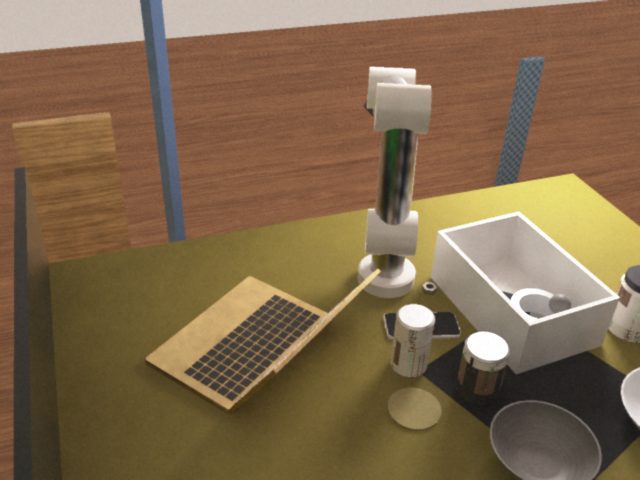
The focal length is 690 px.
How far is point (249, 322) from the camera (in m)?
1.33
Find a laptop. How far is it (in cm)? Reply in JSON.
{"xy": [242, 342], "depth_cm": 128.4}
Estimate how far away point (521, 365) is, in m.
1.25
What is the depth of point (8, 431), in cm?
226.1
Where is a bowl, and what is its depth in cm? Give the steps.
Position in the image: (544, 443)
Opposite edges: (491, 440), (597, 440)
Apparent size = 597 − 491 = 106 px
Actual size ≈ 16.3 cm
Distance from the camera = focal length × actual size ÷ apparent size = 690 × 16.3 ÷ 106 = 106.1 cm
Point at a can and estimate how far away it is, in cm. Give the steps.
Position in the image: (482, 368)
Opposite edges: (475, 404), (490, 333)
Apparent size = √((490 − 475)² + (404 − 333)²) = 73 px
Actual size ≈ 12.4 cm
Distance from the camera = focal length × actual size ÷ apparent size = 690 × 12.4 ÷ 73 = 117.2 cm
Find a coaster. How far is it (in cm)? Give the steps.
Position in the image: (414, 409)
Opposite edges: (388, 409), (440, 409)
Apparent size = 440 − 388 = 52 px
Actual size ≈ 8.9 cm
Distance from the camera = focal length × actual size ÷ apparent size = 690 × 8.9 ÷ 52 = 118.1 cm
